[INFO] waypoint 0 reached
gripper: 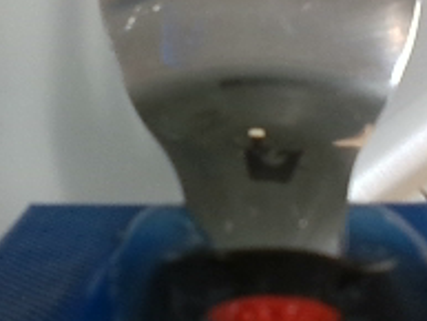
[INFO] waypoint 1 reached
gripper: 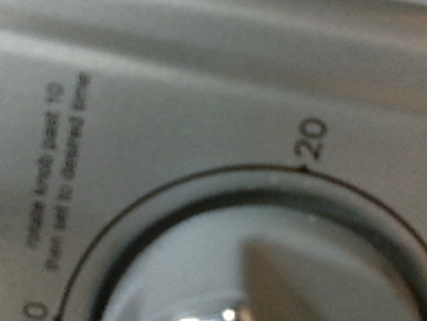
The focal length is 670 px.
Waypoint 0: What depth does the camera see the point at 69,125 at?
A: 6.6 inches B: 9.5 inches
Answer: A
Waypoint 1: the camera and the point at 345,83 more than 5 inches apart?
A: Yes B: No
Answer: B
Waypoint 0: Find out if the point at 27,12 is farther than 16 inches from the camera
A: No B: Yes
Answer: A
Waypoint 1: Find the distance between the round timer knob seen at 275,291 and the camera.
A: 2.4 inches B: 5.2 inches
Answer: A
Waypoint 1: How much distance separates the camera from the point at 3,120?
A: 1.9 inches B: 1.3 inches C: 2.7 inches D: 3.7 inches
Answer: C
